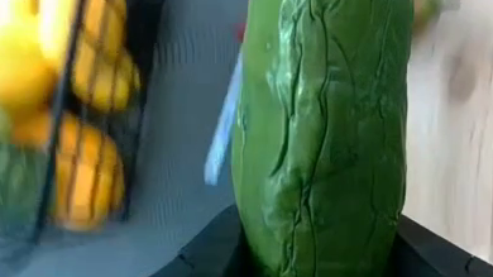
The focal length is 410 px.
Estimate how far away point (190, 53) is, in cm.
29.9
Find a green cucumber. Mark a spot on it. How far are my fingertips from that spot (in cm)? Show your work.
Where the fingertips would meet: at (318, 224), depth ≈ 11.0 cm
Green cucumber: at (324, 99), depth ≈ 7.3 cm
Ahead = object depth - fingertip depth = 7.3 - 11.0 = -3.7 cm
Right of the fingertips ≈ -0.2 cm
Down from the fingertips ≈ -2.9 cm
Straight-line distance = sqrt(ahead^2 + right^2 + down^2) = sqrt((-3.7)^2 + (-0.2)^2 + (-2.9)^2) = 4.7 cm
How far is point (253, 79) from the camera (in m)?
0.082
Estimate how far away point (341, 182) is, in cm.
7.5
